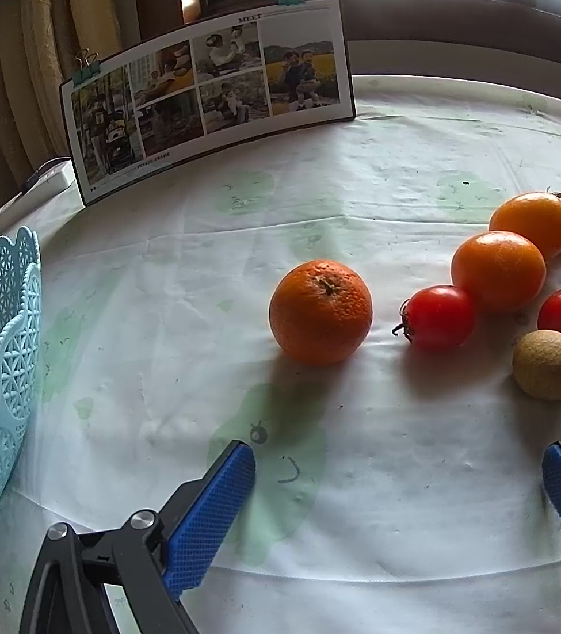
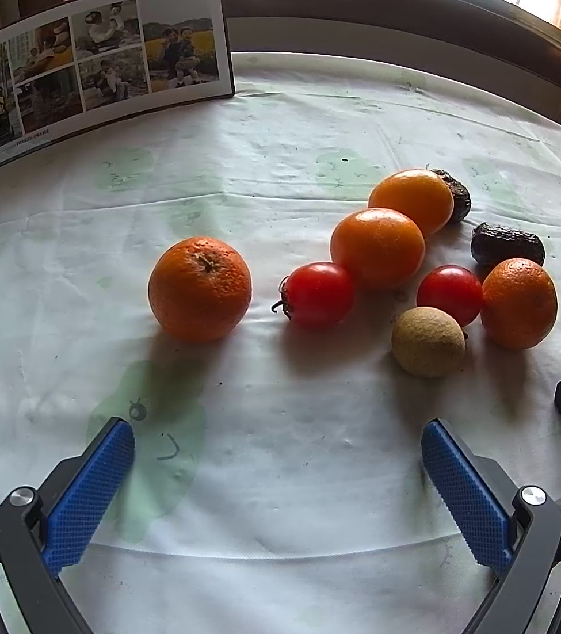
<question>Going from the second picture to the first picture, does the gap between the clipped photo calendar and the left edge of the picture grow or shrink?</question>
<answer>grow</answer>
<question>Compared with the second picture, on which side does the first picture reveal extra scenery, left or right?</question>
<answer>left</answer>
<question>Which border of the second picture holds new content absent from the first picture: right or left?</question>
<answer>right</answer>
